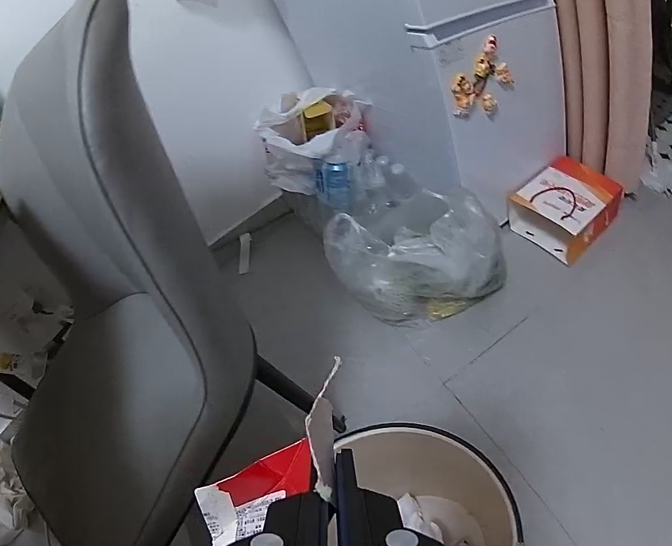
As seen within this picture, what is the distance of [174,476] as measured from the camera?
393mm

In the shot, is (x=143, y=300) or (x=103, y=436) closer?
(x=103, y=436)

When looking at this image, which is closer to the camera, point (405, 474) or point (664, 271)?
point (405, 474)

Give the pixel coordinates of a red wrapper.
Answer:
[267, 478]

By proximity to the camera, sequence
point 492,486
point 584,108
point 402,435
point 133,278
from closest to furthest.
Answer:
point 492,486
point 402,435
point 133,278
point 584,108

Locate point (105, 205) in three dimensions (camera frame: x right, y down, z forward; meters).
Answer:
(-0.189, -0.064, 0.302)

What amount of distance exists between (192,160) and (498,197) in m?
0.847

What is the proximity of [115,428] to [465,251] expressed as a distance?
664mm

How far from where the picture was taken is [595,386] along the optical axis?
2.268 ft

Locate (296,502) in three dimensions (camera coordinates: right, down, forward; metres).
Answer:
(-0.009, 0.054, 0.087)

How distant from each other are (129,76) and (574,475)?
2.869 feet

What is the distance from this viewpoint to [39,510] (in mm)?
411

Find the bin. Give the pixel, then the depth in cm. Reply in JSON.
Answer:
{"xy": [498, 487], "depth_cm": 29.7}

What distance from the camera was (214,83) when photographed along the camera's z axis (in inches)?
40.53

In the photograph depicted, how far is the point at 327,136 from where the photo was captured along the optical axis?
36.17 inches

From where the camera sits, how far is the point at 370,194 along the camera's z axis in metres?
0.963

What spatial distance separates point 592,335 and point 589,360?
64 millimetres

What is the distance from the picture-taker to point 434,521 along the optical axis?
0.481 meters

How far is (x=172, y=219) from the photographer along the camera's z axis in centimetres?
35.9
